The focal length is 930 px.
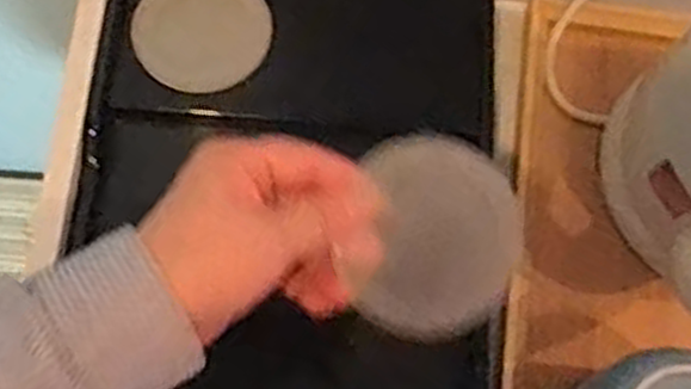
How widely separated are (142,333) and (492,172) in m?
0.15

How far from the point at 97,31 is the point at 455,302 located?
26.3 cm

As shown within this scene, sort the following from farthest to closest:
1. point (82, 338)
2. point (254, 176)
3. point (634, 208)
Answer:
point (634, 208)
point (254, 176)
point (82, 338)

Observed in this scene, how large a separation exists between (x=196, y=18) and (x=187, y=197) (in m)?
0.20

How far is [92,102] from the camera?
506 millimetres

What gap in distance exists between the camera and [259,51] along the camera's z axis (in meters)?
0.52

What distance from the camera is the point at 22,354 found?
0.33 metres

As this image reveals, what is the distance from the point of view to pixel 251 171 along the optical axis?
0.37m

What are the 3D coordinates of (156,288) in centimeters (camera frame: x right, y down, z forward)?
(-6.8, 3.4, 33.9)

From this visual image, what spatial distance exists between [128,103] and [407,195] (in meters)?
0.21

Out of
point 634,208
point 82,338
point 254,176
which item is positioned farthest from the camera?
point 634,208

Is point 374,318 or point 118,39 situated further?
point 118,39

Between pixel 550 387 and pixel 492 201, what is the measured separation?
0.15 metres

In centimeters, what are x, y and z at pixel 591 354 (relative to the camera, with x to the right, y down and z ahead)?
(12.9, 8.4, 49.3)

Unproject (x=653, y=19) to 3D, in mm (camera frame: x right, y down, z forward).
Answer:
(177, -101, 539)

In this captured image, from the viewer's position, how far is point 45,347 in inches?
12.91

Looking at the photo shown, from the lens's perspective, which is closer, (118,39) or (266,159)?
(266,159)

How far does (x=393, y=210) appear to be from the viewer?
14.90 inches

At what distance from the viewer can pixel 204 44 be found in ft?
1.72

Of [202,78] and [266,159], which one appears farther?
[202,78]

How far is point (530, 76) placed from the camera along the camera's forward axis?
1.802 feet

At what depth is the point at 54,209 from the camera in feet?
1.59

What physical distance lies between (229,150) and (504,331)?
191 millimetres
